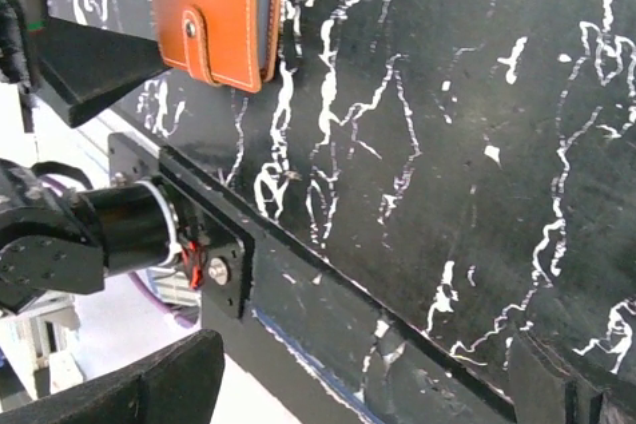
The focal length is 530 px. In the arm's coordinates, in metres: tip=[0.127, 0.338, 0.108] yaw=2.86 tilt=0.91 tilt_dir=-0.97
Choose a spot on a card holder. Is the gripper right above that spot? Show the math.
Card holder: pixel (215, 2)
Spot straight below the gripper: (528, 268)
Gap right in the picture: about -0.176 m
Gap up in the picture: about 0.108 m
Picture right, in the arm's axes = (cos(yaw), sin(yaw)) = (cos(2.86), sin(2.86)) = (-0.961, 0.278)
Picture up, in the arm's axes = (-sin(yaw), cos(yaw)) = (-0.278, -0.961)
Move = gap right * picture right + gap up * picture up = -0.176 * (-0.961, 0.278) + 0.108 * (-0.278, -0.961) = (0.139, -0.153) m
New position = tip + move = (0.127, 0.338) + (0.139, -0.153) = (0.266, 0.185) m
Length of the move = sqrt(0.139^2 + (-0.153)^2) = 0.207 m
Lined up (within 0.02 m)? 0.207 >= 0.02, so no
